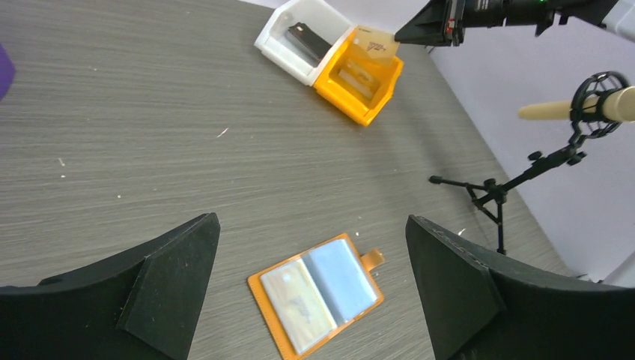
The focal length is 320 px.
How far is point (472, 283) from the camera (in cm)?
8.6
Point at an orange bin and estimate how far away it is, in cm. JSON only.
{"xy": [356, 82], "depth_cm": 66.2}
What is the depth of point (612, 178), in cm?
65.0
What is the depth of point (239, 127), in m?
0.47
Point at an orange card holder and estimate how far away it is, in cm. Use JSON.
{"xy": [316, 292], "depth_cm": 38.5}
